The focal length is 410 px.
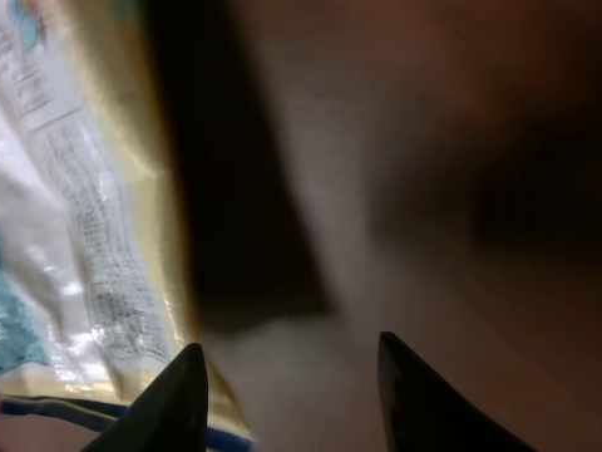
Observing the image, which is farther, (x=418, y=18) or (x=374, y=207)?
(x=374, y=207)

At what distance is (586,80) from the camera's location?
99 mm

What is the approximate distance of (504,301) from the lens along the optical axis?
122mm

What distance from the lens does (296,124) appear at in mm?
128

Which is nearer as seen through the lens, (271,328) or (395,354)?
(395,354)

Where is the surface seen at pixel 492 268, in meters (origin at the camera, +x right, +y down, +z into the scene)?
(0.055, 0.012, 0.120)

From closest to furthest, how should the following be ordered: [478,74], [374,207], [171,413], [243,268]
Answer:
[171,413] → [478,74] → [374,207] → [243,268]

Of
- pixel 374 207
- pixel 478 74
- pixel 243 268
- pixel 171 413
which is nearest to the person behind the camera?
pixel 171 413

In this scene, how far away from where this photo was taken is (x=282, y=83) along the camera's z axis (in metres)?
0.12

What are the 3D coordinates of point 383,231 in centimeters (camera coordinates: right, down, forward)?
(2.6, 0.2, 13.0)

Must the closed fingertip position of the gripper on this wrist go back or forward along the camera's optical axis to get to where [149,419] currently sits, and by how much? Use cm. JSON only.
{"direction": "back", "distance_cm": 3.6}

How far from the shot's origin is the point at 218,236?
0.15 meters

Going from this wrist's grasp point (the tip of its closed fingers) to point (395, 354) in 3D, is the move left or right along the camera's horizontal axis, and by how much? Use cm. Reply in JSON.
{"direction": "right", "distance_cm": 2.4}

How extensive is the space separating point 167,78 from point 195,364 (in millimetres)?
99

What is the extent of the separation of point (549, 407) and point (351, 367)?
0.204ft

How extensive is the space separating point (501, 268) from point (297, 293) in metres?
0.07

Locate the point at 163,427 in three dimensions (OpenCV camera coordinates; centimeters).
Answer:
(-2.1, 3.1, 6.2)

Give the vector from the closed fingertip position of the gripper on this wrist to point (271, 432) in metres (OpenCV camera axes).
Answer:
(-0.008, 0.056, 0.083)

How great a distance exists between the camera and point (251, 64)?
0.416 feet

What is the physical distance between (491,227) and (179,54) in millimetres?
111

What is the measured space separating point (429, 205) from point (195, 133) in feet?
0.27

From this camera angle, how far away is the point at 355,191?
12.8 cm

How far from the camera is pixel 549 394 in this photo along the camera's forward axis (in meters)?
0.13

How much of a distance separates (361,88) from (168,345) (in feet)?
0.34

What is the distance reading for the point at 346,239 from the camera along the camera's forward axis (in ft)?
0.44

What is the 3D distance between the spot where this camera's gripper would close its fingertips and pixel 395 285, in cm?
5.5

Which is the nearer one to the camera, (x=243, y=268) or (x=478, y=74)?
(x=478, y=74)
